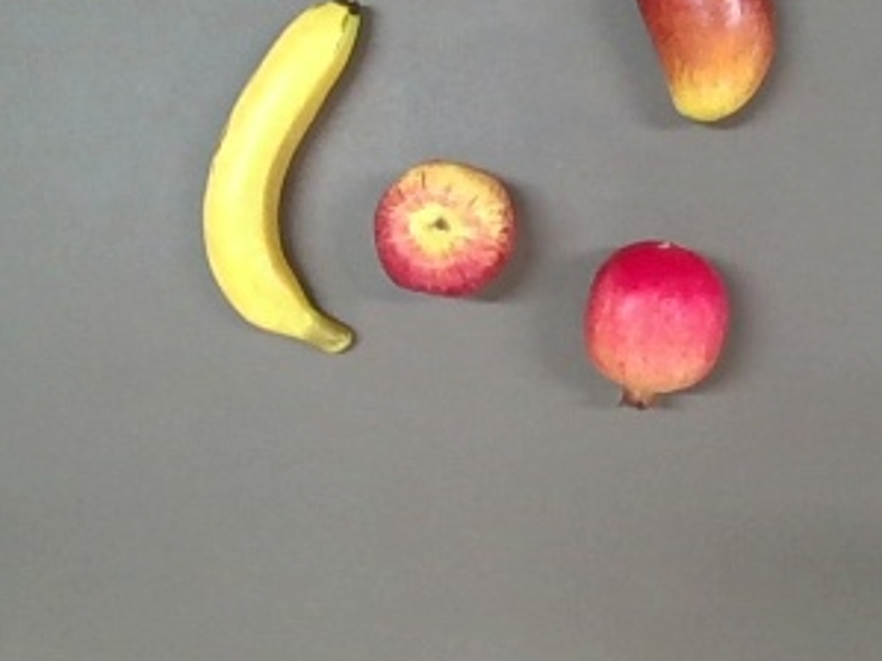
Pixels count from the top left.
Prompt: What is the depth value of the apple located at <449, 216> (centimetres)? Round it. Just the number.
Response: 58

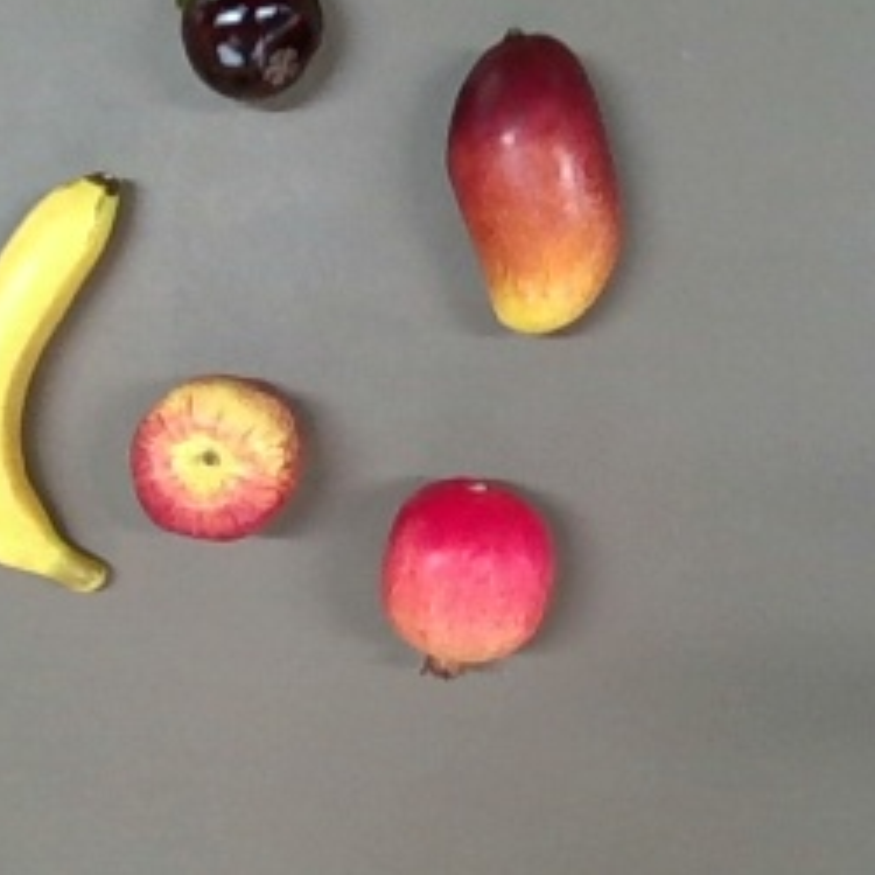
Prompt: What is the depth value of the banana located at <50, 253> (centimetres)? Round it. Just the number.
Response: 60

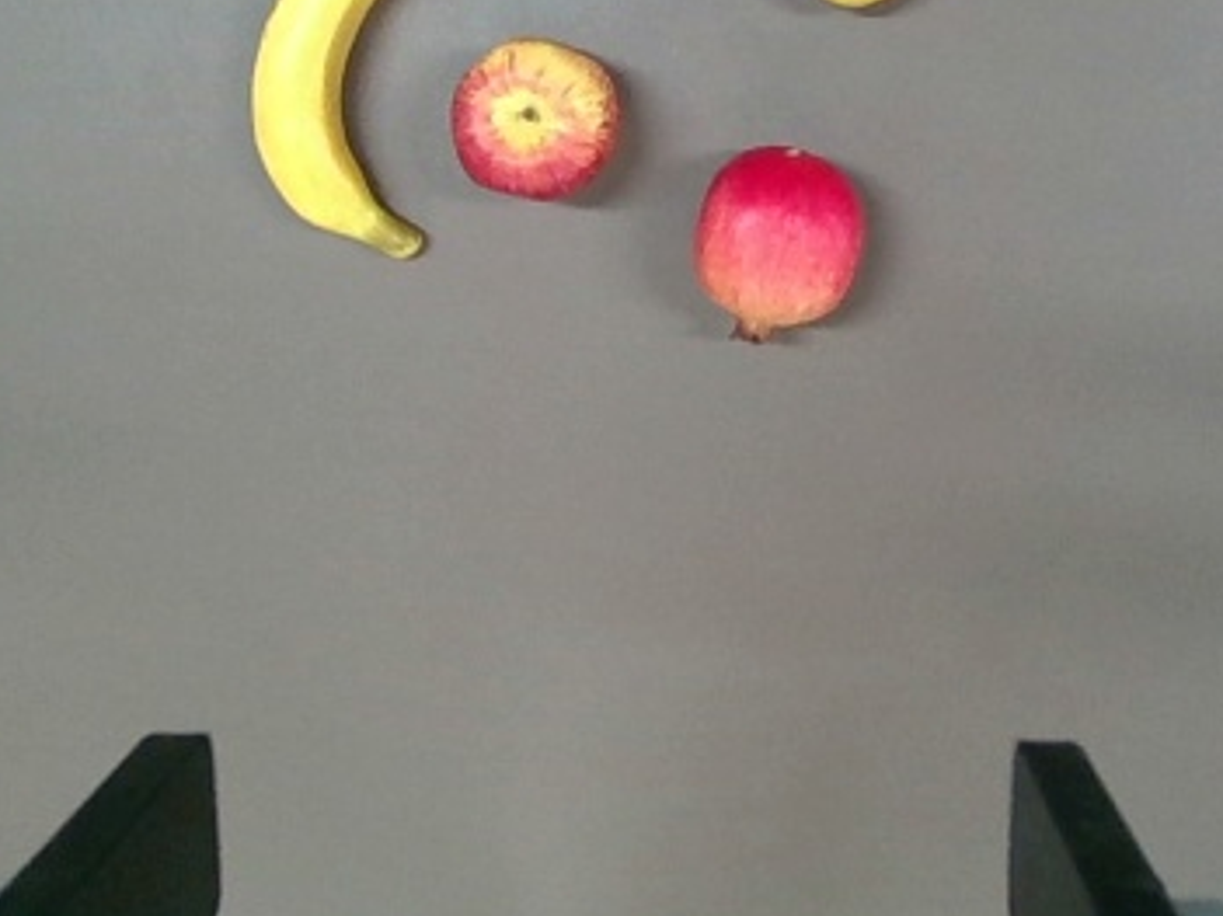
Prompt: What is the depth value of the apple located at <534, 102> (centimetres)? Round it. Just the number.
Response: 58

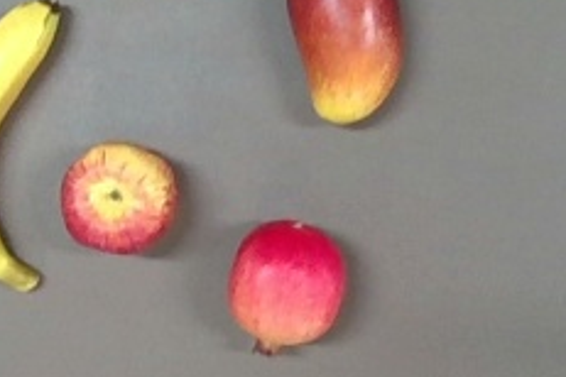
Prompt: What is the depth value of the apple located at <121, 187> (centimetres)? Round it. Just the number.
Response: 58

